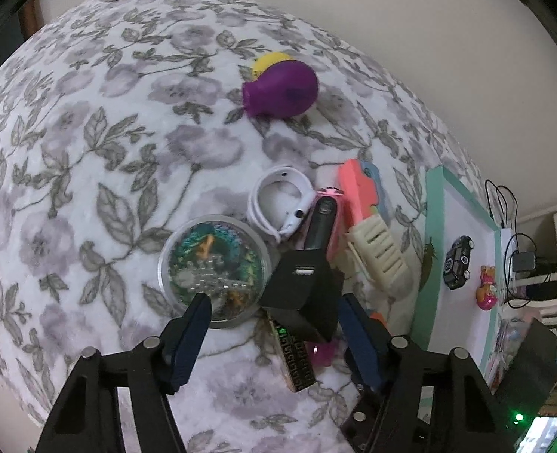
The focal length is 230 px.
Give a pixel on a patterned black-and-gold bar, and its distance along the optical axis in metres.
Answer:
(295,358), 0.145 metres

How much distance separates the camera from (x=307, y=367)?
0.146 metres

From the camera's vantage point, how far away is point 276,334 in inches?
5.71

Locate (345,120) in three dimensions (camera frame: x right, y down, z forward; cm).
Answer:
(7.6, -12.1, 23.5)

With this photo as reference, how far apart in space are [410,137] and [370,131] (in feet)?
0.276

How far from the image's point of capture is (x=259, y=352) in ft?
0.498

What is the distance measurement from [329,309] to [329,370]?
0.081 m

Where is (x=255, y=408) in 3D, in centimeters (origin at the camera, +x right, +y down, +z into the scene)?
(-1.7, 14.2, 13.8)

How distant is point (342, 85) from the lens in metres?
0.251

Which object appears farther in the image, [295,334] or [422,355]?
[295,334]

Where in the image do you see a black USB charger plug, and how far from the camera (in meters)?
[300,295], 0.112 meters

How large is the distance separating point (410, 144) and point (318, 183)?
0.583 feet

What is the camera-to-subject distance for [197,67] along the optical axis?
0.195 metres

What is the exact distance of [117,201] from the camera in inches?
5.67

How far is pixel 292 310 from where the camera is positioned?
0.355ft

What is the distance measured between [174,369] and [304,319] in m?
0.070

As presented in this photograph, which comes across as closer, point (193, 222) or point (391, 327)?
point (193, 222)

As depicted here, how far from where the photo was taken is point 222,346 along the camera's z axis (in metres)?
0.145

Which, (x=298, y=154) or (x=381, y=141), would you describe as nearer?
(x=298, y=154)
